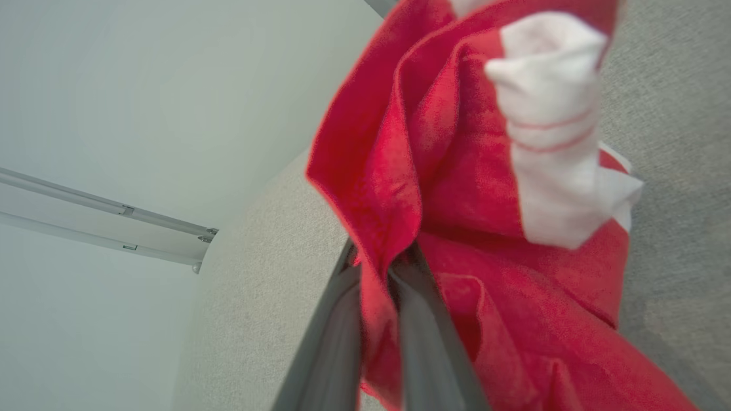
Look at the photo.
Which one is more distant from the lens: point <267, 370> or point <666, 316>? point <267, 370>
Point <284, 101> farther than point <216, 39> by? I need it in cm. 13.0
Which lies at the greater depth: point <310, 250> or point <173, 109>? point <173, 109>
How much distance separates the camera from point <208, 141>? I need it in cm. 82.1
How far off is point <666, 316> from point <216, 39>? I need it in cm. 72.5
